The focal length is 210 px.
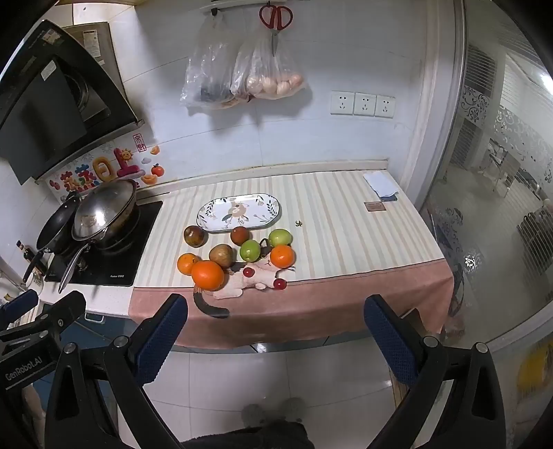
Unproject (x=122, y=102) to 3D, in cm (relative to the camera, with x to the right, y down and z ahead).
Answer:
(-48.2, -41.7, 44.8)

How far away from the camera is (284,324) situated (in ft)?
1.713

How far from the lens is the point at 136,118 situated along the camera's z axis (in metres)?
0.525

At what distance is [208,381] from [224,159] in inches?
47.20

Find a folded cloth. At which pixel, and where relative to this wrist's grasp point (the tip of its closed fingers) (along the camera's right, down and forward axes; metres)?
[380, 184], offset (0.415, -0.232, 0.624)

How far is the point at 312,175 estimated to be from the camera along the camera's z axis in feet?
2.763

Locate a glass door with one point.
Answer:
(500, 207)

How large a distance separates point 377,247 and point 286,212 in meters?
0.316

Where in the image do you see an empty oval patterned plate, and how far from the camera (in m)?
(270,215), 0.694 m

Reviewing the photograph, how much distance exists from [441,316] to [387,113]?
80.7 centimetres

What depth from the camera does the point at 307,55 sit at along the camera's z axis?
501 millimetres

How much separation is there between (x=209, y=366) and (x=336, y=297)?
1003 mm

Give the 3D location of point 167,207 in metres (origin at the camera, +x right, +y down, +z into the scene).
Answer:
(-0.438, -0.110, 0.791)

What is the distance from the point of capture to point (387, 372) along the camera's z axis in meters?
0.935

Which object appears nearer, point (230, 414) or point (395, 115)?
point (395, 115)

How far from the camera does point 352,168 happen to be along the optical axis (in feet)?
2.773

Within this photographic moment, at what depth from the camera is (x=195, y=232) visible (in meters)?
0.613

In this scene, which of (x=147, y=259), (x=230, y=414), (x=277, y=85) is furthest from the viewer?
(x=230, y=414)

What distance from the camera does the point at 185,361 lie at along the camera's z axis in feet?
3.539

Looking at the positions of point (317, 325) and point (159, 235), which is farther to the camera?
point (159, 235)
